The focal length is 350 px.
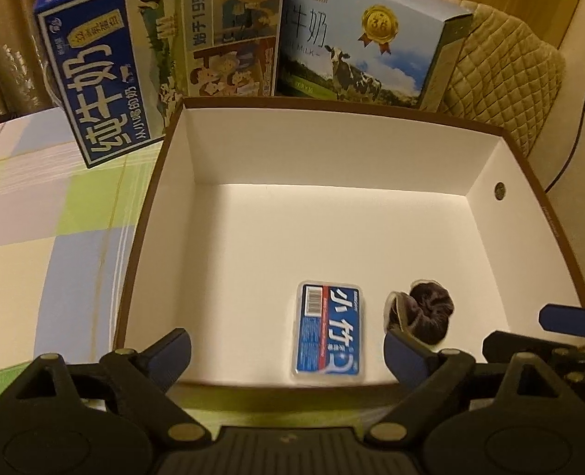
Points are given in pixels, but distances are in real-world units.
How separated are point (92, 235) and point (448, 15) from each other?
46.1 cm

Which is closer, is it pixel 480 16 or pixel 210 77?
pixel 210 77

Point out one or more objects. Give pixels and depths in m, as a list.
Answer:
- box (498, 163): 0.337 m
- checked tabletop (19, 216): 0.336 m
- blue packet (328, 331): 0.265 m

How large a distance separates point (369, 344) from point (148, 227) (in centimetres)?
20.9

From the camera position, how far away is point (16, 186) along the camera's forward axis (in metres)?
0.362

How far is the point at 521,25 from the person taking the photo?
0.446 m

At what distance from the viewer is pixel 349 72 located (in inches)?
16.00

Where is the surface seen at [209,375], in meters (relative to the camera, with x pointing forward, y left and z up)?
(0.266, 0.069, -0.115)

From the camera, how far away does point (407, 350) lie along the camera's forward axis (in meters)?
0.118

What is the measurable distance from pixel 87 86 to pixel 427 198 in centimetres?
42.1

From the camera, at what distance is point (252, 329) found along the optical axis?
0.966 feet

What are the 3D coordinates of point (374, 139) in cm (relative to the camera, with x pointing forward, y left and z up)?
(33.8, -8.4, 10.1)

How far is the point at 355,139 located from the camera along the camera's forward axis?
0.337 metres

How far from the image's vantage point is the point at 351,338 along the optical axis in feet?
0.861

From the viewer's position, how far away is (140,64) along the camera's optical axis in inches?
12.80

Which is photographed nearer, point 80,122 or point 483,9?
point 80,122

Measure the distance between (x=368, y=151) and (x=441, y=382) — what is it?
0.305 metres

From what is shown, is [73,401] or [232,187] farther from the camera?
[232,187]
